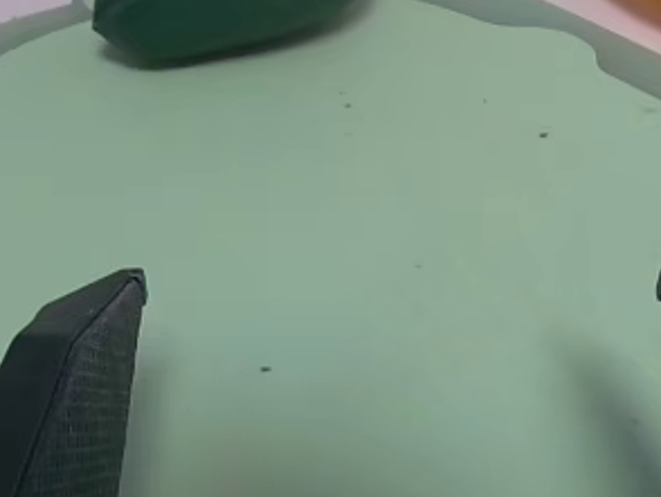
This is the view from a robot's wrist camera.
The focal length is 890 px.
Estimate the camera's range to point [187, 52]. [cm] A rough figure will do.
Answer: The camera is 25 cm from point [187, 52].
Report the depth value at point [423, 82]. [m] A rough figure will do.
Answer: About 0.25 m from the camera.
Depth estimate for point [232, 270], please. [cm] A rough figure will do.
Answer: 18 cm from the camera.
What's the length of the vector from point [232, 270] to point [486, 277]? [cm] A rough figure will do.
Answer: They're about 5 cm apart.
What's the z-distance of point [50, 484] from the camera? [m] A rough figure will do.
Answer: It's 0.09 m away.
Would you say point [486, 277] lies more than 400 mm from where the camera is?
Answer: no
